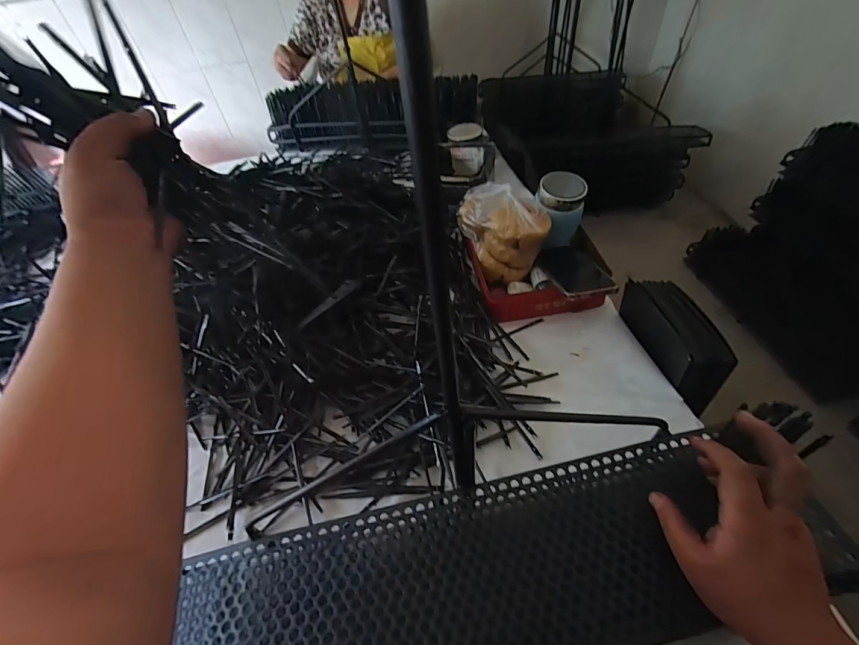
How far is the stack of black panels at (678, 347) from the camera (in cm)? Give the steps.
Endpoints: (628, 278), (718, 392)
Physical size ≈ 19.3 cm
Apparent size = √((718 − 628)² + (392 − 278)²) = 145 px
Focal length ≈ 370 px
Depth = focal length × physical size / apparent size = 370 × 19.3 / 145 = 49.2 cm
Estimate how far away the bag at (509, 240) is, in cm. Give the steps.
Endpoints: (503, 184), (503, 285)
Physical size ≈ 17.7 cm
Apparent size = 285 − 184 = 101 px
Depth = focal length × physical size / apparent size = 370 × 17.7 / 101 = 64.8 cm
